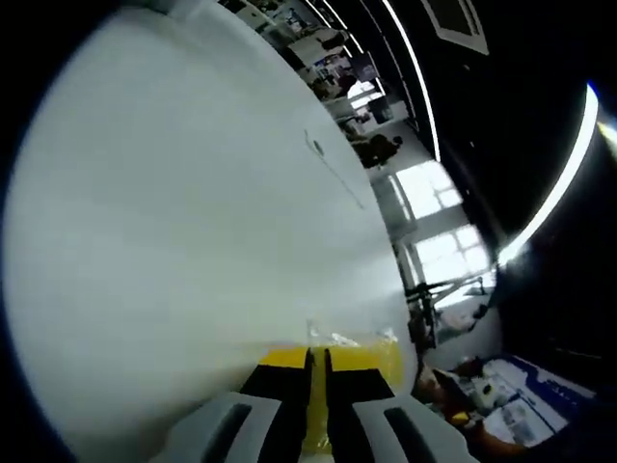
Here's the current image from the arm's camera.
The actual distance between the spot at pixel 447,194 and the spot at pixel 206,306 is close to 537.8 centimetres.
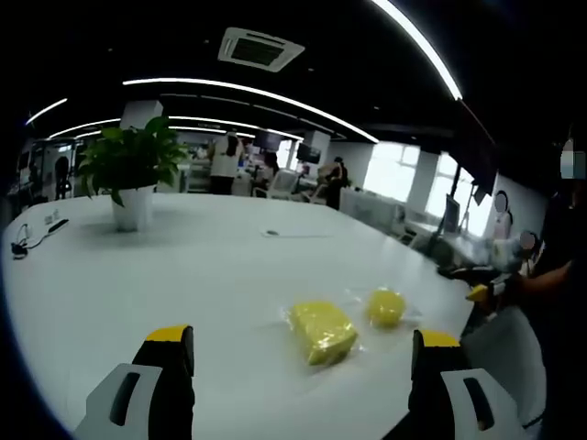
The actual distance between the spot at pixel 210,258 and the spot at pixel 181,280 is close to 10.3 centimetres.
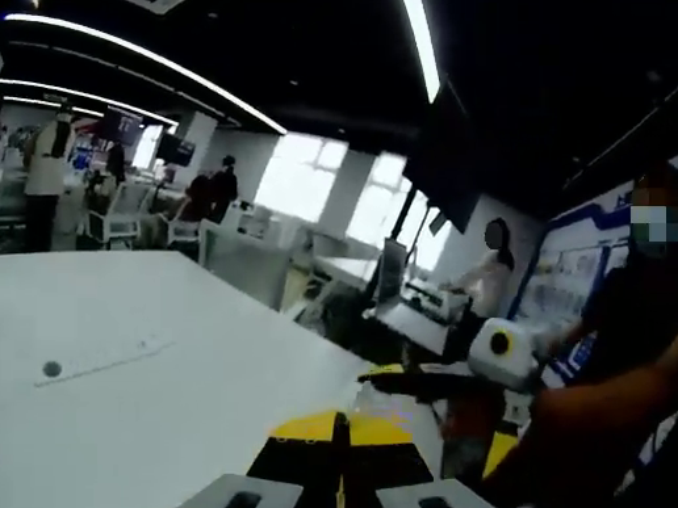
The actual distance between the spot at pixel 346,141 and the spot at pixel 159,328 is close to 482.4 centimetres.
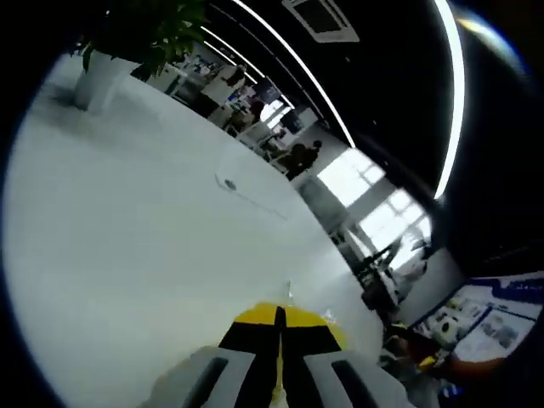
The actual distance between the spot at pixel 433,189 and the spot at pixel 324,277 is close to 401.4 centimetres.
